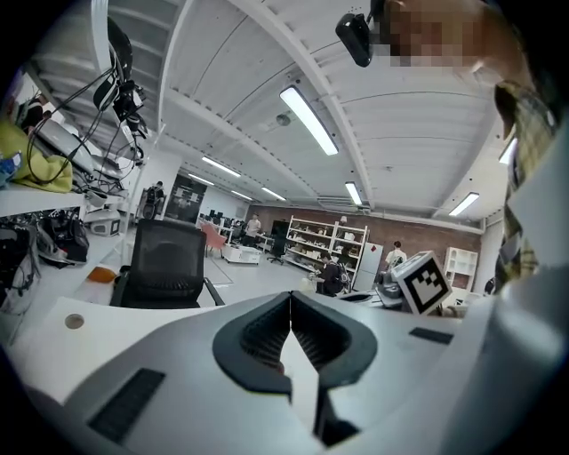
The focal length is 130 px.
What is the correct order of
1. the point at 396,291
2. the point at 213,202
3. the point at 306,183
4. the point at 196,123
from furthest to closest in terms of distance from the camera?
the point at 213,202 > the point at 306,183 > the point at 196,123 > the point at 396,291

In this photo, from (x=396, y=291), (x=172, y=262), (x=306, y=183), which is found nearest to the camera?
(x=396, y=291)

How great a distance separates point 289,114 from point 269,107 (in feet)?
1.065

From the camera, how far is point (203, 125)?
2273mm

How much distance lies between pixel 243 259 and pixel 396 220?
491.8cm

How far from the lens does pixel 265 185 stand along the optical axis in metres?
4.870

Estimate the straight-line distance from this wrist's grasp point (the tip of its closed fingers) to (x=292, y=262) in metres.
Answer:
5.223

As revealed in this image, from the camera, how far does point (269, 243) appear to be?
526.2cm

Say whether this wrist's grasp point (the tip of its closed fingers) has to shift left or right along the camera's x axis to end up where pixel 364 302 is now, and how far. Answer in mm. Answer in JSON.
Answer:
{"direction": "right", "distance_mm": 108}

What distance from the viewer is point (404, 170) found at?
2010mm

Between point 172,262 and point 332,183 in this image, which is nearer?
point 172,262

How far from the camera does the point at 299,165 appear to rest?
3.261 meters

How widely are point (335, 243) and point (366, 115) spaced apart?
12.237ft

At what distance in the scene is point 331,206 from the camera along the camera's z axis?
15.450ft

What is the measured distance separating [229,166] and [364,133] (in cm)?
415.3

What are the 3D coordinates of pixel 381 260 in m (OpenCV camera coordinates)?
(3.054, 1.086, 3.720)

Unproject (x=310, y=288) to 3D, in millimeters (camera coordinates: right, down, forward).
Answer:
(546, 1389, 2855)

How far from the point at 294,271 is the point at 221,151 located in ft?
13.617

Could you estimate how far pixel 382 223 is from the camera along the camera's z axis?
3941 millimetres

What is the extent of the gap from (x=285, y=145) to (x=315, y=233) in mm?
3084

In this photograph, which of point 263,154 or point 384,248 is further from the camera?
point 384,248

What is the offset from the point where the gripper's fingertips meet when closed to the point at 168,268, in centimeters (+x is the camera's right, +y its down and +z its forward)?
(-75.5, 21.2, 56.1)

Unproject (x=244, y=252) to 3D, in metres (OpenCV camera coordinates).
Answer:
(-1.149, 0.700, 3.509)

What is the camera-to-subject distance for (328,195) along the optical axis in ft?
15.106

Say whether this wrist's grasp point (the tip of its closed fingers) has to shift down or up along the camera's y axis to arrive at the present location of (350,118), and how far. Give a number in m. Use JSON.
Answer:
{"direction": "up", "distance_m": 1.590}

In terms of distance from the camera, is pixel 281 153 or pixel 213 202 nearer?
pixel 281 153

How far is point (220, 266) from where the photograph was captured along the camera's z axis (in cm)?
290.5
